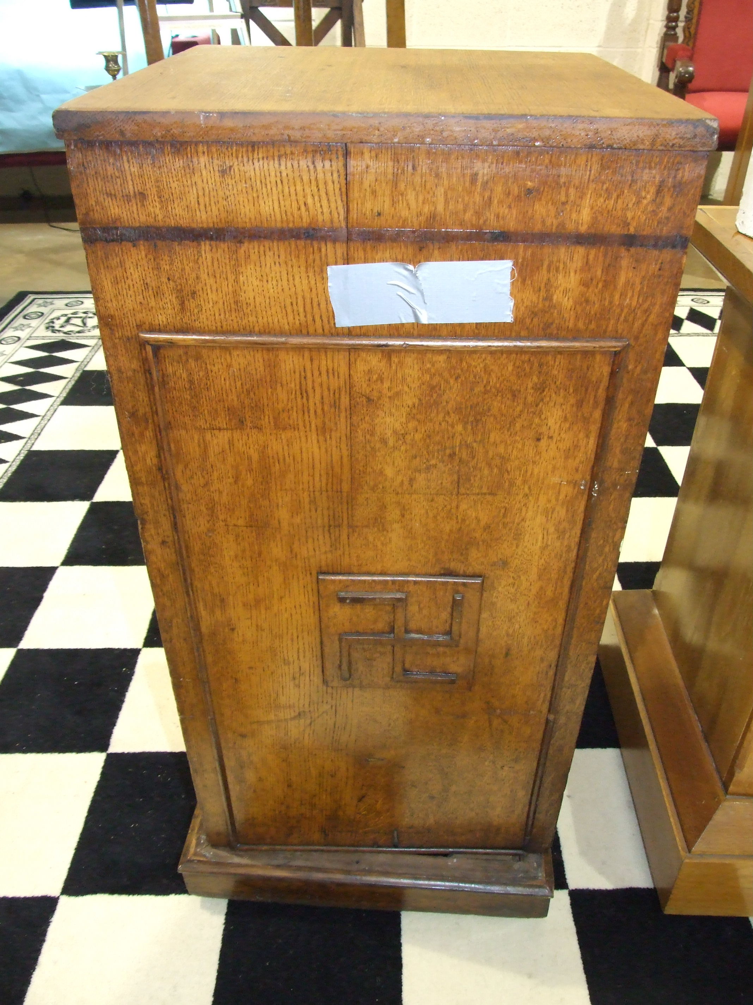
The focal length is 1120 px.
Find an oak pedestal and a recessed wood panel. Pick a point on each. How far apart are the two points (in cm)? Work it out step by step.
Oak pedestal: at (380, 444), depth ≈ 104.3 cm
Recessed wood panel: at (377, 512), depth ≈ 108.1 cm
Gap in the image plane ≈ 6.4 cm
Depth gap = 108.1 − 104.3 = 3.8 cm
Distance = √(gap in the image plane² + depth gap²) = √(6.4² + 3.8²) = 7.4 cm
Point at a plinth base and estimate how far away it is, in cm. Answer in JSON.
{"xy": [372, 876], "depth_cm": 132.6}
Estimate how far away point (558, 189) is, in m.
0.918
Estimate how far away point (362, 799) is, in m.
1.306
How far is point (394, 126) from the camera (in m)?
0.899
